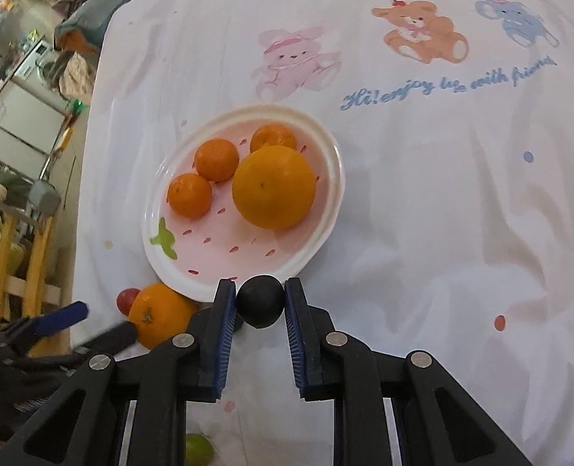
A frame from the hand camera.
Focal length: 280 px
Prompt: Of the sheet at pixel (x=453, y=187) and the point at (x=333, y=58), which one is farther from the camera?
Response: The point at (x=333, y=58).

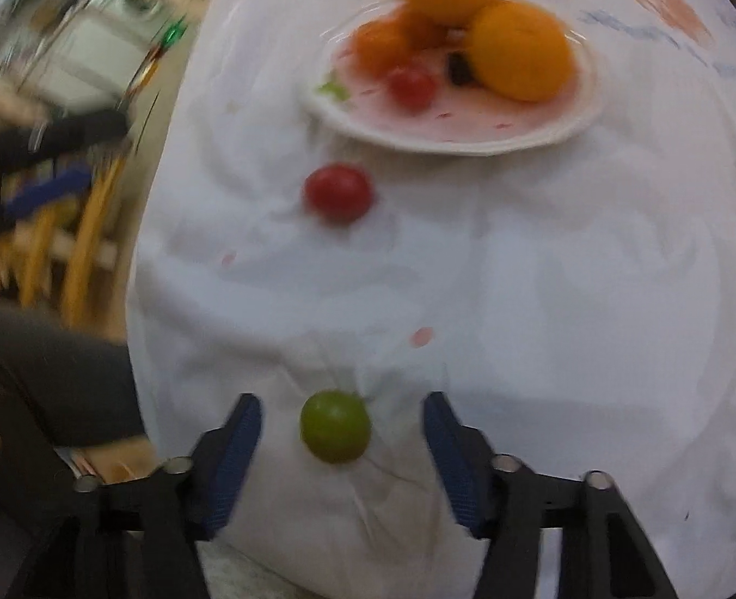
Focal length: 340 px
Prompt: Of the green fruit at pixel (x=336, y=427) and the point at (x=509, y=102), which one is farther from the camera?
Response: The point at (x=509, y=102).

